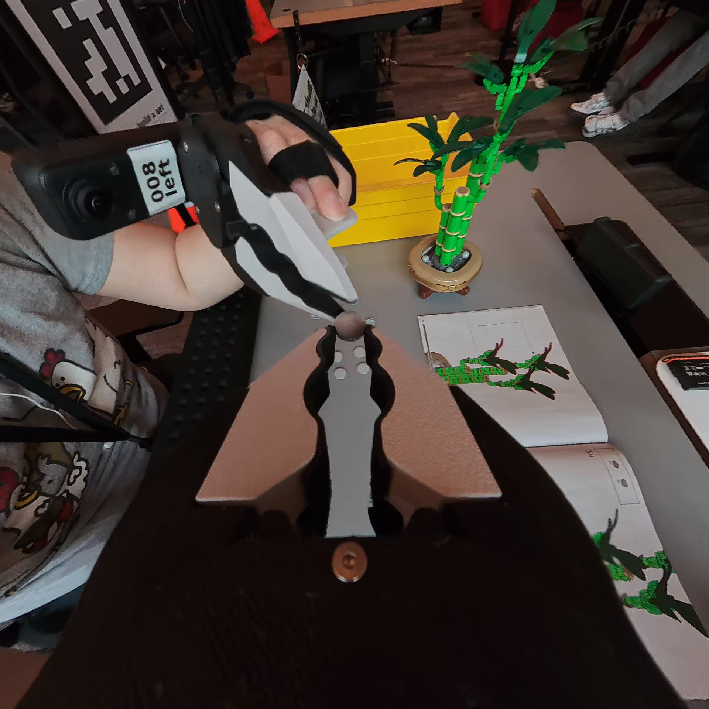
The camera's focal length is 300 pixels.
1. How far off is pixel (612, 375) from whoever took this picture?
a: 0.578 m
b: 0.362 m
b
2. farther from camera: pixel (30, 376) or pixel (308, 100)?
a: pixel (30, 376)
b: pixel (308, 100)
b
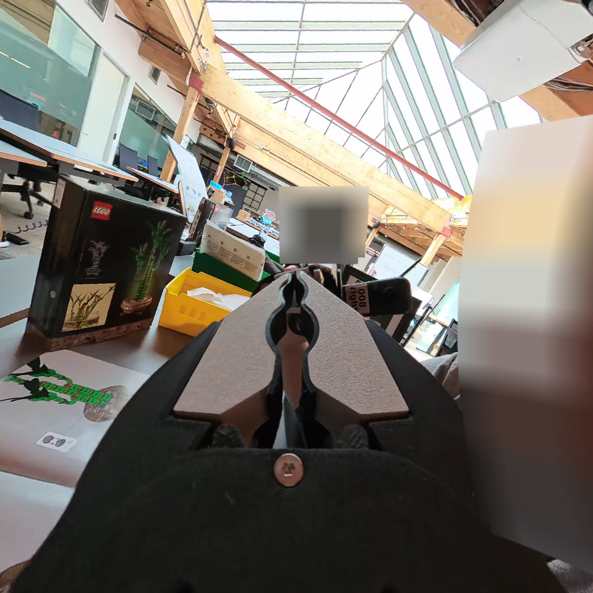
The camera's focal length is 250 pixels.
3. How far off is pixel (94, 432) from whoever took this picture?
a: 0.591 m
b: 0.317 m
b
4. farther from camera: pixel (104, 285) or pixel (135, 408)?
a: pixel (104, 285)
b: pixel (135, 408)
a
